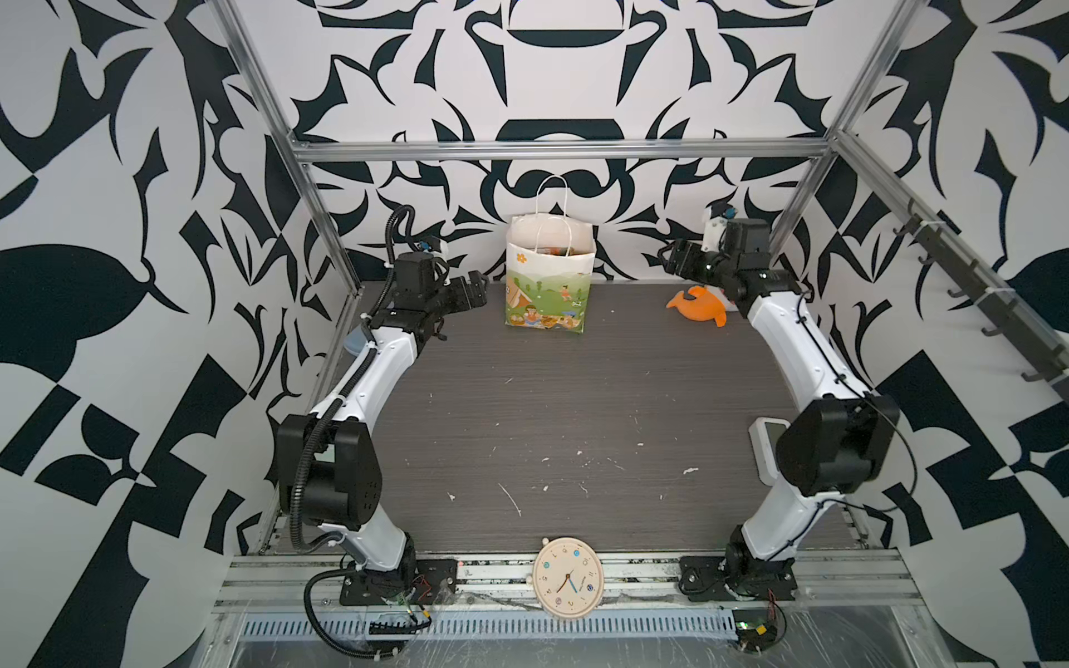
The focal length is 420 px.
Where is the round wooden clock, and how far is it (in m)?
(567, 565), 0.750 m
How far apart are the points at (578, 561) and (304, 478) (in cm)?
53.7
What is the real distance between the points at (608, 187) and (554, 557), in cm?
83.0
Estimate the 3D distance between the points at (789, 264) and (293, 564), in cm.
132.4
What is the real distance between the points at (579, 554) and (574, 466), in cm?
17.8
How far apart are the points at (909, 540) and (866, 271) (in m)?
0.508
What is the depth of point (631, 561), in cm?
78.5
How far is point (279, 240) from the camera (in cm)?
93.1
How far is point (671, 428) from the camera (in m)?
0.952
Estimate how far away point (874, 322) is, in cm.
83.9
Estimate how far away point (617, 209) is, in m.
1.100
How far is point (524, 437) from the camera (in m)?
0.939
